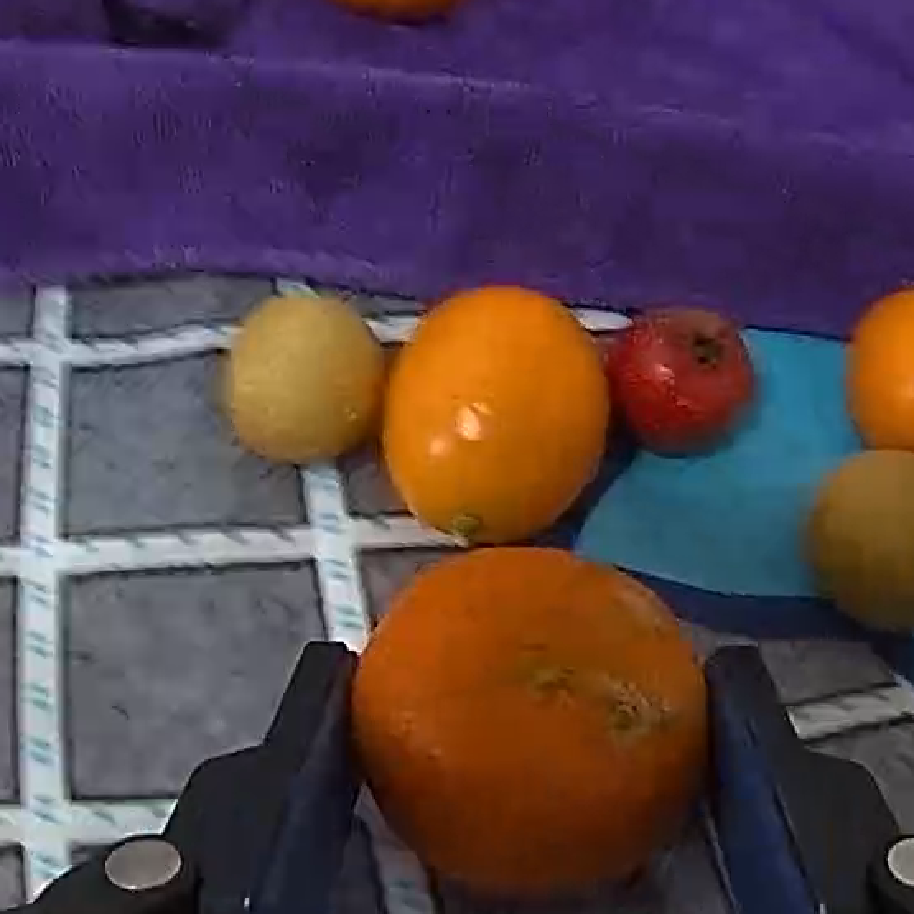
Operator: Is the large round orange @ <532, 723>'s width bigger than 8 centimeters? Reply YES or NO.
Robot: NO
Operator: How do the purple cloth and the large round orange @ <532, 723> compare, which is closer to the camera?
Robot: the large round orange
